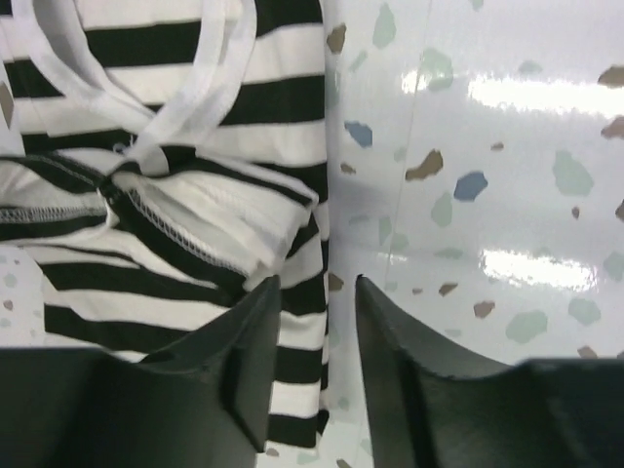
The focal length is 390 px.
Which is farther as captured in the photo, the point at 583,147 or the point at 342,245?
the point at 342,245

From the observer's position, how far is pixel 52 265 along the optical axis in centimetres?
22.9

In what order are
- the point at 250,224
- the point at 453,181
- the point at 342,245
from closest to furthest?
the point at 250,224
the point at 453,181
the point at 342,245

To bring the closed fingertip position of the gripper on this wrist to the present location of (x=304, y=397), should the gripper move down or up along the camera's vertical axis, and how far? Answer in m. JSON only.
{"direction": "down", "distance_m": 0.063}

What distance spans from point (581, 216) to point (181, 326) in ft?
0.70

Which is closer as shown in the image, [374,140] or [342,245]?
[374,140]

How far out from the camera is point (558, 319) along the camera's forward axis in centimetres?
18.5

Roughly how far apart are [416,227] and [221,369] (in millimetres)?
143

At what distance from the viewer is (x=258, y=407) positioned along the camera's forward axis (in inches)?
3.97

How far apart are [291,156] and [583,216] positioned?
0.13 meters

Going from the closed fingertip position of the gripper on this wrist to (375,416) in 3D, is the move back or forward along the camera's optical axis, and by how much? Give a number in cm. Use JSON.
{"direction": "back", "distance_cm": 5.0}

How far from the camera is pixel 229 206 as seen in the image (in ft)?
0.53

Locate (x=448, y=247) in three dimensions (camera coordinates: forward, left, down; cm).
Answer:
(18.8, -6.3, 0.3)

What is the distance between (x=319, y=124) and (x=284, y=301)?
8.7cm

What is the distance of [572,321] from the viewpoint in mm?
183

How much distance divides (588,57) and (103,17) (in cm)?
22.8

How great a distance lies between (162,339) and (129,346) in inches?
0.99

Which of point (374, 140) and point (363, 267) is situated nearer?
point (374, 140)

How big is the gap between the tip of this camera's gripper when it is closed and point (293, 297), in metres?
0.04

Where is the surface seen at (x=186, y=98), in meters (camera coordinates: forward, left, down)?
(0.197, 0.069, -0.073)

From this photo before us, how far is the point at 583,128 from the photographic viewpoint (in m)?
0.16

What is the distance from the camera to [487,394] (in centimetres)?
4.1

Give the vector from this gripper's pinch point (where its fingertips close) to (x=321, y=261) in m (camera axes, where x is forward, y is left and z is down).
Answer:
(0.041, -0.002, -0.007)

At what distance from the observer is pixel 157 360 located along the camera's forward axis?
0.07 meters

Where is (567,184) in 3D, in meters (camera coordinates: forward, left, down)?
(0.166, -0.108, -0.024)

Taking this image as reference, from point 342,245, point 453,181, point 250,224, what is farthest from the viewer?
point 342,245

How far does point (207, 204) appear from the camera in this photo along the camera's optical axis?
0.17 m
